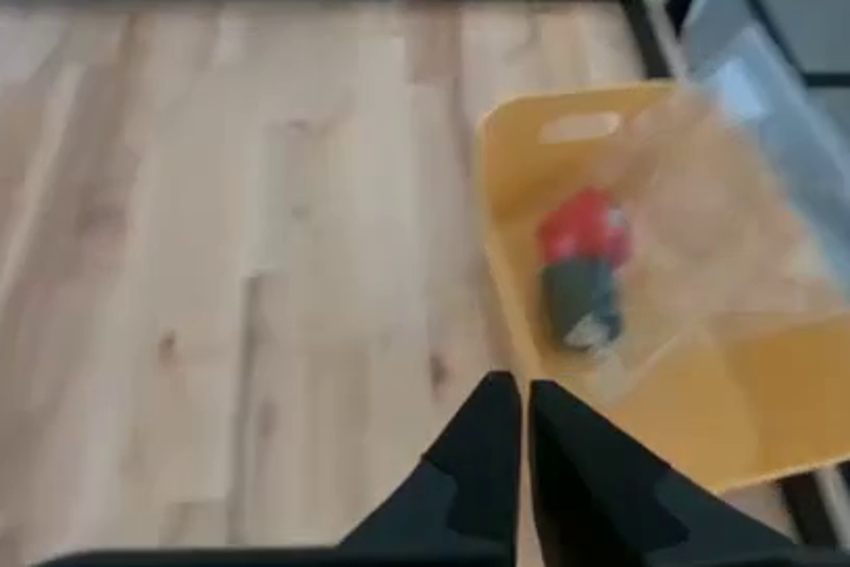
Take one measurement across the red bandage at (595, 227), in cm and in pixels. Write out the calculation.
True size ≈ 6.4 cm
Edges: (540, 227), (628, 227)
Size in the image = 628 - 540 = 88 px
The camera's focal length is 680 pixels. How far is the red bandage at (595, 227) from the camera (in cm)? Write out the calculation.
Depth = focal length * true size / size in the image = 680 * 6.4 / 88 = 49.5 cm
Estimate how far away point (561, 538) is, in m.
0.080
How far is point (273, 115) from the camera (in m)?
0.586
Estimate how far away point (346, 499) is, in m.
0.422
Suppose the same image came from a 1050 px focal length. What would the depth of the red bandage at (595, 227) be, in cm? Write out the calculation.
Depth = focal length * true size / size in the image = 1050 * 6.4 / 88 = 76.4 cm
